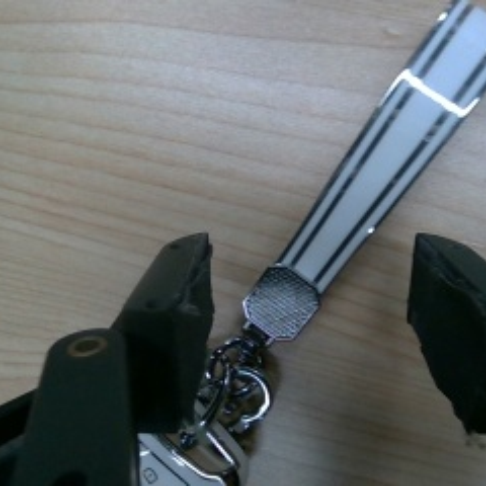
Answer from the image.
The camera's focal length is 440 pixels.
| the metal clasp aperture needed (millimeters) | 16 |
